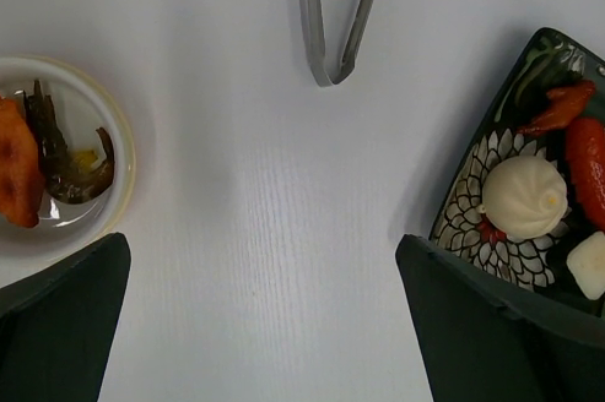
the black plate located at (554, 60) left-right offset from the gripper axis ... 20.2 centimetres to the right
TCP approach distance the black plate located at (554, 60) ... 20.9 centimetres
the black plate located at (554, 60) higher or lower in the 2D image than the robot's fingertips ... higher
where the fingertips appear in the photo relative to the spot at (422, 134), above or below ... below
